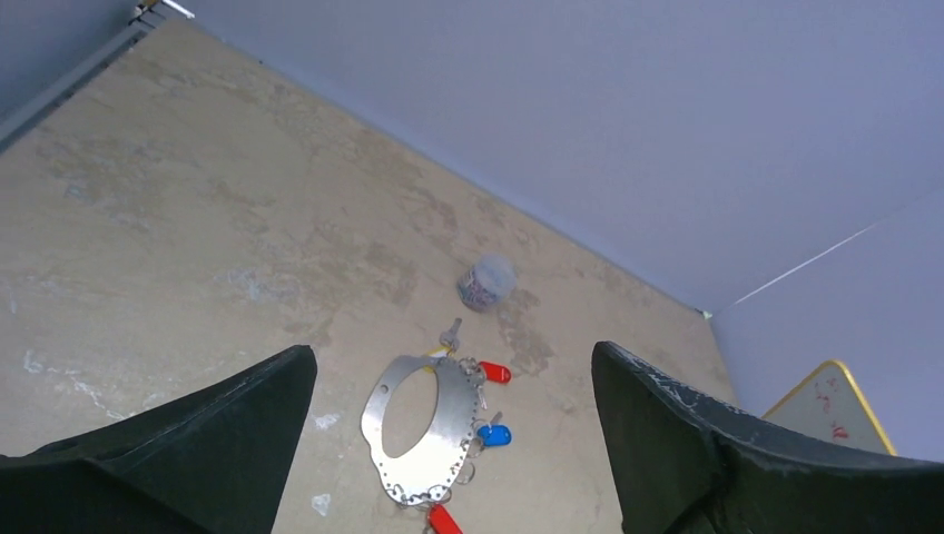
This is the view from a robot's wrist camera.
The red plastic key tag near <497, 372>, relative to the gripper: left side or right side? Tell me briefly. Easy: right.
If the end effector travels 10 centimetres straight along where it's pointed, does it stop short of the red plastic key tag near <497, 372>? yes
